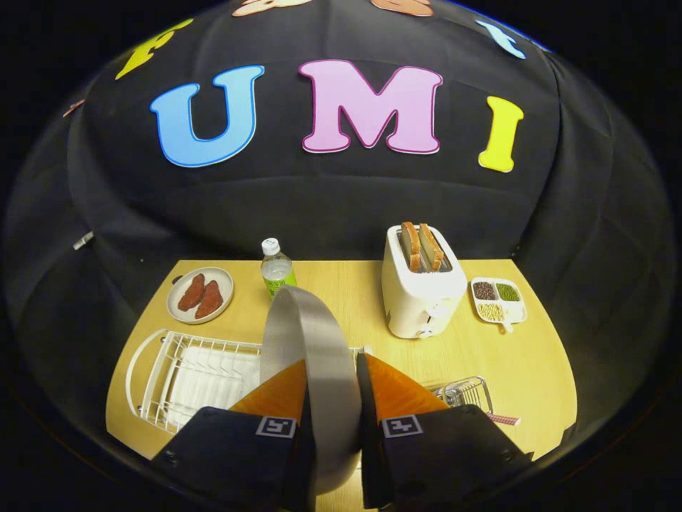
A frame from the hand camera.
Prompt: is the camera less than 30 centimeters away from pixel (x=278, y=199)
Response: no

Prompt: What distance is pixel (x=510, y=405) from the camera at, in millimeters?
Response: approx. 257 millimeters

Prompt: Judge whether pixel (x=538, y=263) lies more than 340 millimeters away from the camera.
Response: yes

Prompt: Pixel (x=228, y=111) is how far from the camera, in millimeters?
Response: approx. 400 millimeters

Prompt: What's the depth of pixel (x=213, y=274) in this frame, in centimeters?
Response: approx. 56.6 centimeters

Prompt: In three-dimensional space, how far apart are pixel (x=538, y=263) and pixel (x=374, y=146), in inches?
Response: approx. 32.8 inches

